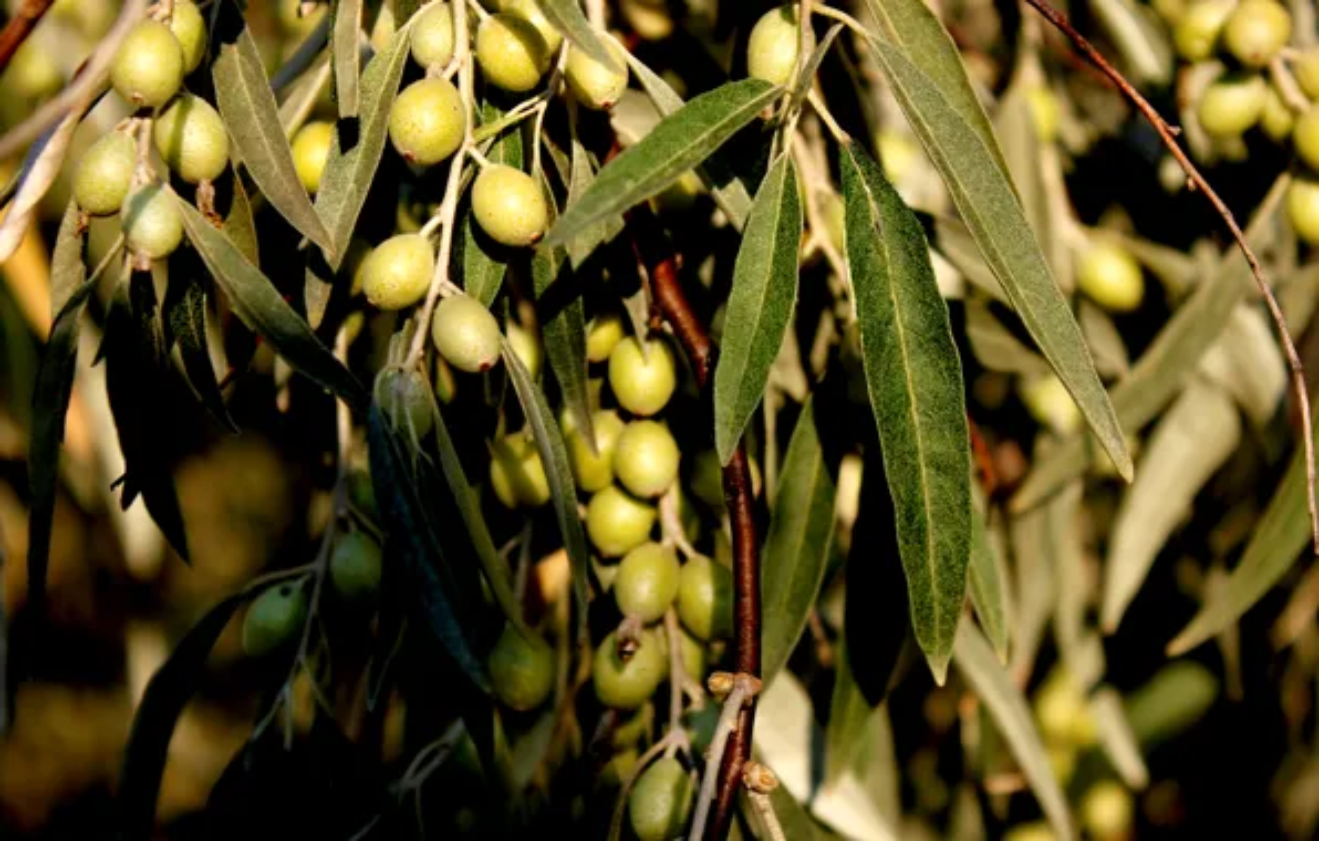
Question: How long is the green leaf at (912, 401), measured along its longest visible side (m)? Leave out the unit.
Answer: 0.072

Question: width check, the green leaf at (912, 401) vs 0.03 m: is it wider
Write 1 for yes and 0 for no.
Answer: 0

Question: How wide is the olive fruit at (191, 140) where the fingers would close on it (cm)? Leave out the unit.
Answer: 1.0

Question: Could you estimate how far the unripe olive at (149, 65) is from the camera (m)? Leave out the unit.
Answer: 0.330

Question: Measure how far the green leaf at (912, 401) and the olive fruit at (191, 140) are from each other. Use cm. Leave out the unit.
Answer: 10.9

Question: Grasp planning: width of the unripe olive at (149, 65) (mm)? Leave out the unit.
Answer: 9

